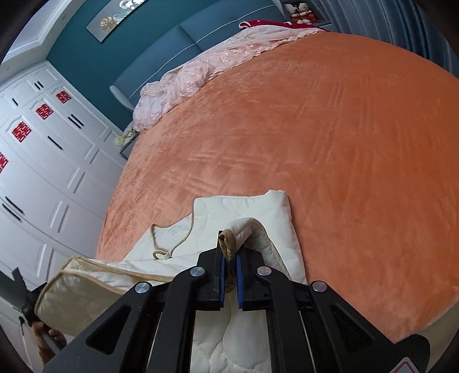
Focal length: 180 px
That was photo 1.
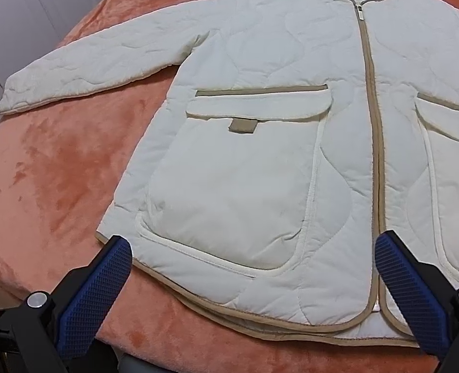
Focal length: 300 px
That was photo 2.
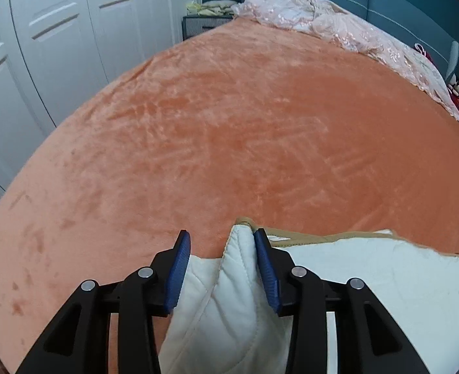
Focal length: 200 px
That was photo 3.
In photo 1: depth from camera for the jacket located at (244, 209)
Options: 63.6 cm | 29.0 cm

29.0 cm

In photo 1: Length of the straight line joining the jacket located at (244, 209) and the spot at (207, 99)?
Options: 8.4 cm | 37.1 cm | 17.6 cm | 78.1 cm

78.1 cm

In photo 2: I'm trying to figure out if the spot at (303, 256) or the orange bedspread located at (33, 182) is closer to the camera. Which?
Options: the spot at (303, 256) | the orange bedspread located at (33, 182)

the spot at (303, 256)

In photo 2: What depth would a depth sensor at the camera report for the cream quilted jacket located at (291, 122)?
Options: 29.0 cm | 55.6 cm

29.0 cm

